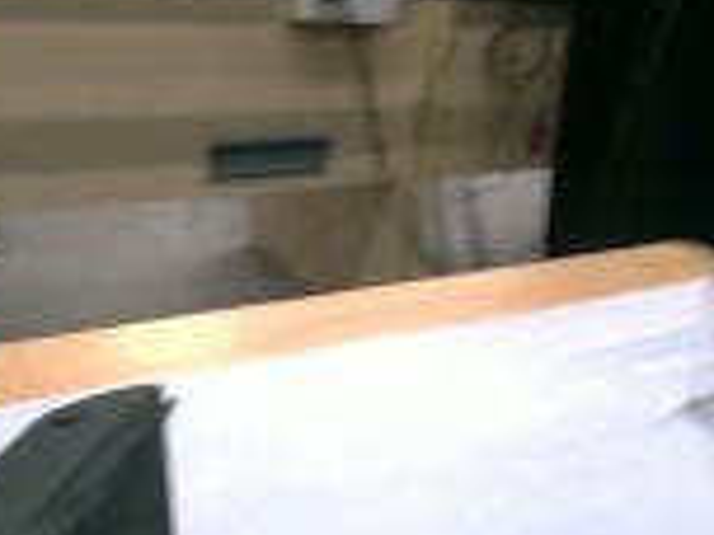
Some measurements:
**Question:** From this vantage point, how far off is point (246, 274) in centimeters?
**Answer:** approximately 217 cm

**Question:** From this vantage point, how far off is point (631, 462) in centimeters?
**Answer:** approximately 41 cm

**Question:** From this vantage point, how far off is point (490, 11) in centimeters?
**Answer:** approximately 172 cm

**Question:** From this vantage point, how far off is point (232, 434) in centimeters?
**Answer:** approximately 41 cm

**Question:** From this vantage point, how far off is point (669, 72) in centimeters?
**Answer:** approximately 150 cm

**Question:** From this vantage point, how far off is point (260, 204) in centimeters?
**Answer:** approximately 228 cm

